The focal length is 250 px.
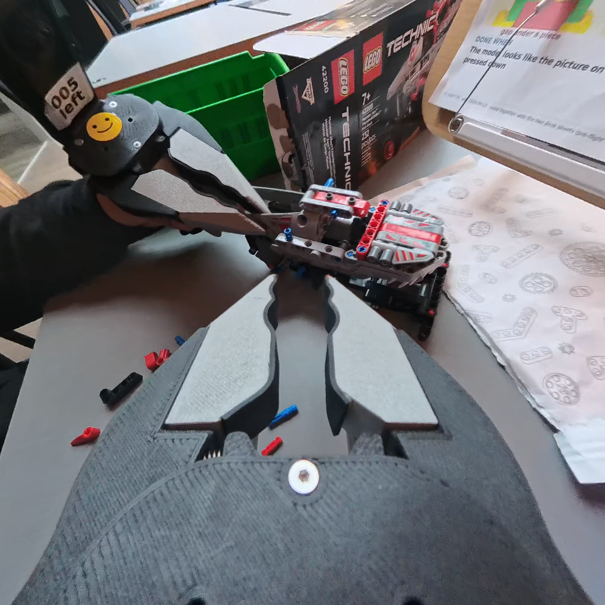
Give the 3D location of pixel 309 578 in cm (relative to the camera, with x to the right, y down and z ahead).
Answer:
(0.1, 4.2, 3.8)

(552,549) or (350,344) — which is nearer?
(552,549)

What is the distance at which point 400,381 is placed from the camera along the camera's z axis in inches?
2.93

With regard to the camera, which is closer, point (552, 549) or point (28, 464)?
point (552, 549)

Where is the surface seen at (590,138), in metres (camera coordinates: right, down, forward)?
(0.189, -0.108, 0.167)

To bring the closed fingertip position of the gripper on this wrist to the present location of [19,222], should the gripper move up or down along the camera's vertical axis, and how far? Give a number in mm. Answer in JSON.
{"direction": "up", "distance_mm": 67}

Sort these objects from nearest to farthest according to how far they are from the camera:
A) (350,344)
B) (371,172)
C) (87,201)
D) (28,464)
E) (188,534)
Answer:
1. (188,534)
2. (350,344)
3. (28,464)
4. (87,201)
5. (371,172)

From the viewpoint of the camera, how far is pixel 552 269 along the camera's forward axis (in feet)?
0.617

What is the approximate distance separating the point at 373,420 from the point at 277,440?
0.132 metres

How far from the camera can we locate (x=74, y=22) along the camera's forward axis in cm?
342.3

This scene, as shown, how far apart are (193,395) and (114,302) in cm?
28.3

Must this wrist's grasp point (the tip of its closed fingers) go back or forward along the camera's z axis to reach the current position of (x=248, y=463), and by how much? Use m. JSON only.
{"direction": "back", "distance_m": 0.101}

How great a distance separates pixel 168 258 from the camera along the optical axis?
1.026ft

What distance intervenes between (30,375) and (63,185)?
0.196 m

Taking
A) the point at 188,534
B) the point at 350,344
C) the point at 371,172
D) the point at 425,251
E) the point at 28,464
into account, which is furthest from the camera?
the point at 371,172

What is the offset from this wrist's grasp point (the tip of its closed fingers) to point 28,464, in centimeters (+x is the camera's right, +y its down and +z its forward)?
(-21.4, 14.1, 4.6)

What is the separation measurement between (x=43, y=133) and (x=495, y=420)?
4.968 meters

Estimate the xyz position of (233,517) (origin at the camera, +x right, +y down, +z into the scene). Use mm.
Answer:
(-12, 38, 44)

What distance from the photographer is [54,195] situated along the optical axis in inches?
10.25

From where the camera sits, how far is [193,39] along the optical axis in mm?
751

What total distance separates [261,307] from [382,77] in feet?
0.955

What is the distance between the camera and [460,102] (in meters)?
0.229

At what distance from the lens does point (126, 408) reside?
0.066 meters

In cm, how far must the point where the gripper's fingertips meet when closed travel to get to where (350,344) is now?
7.3

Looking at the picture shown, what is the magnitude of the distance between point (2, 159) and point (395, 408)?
15.944ft

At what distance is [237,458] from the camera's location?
56 mm
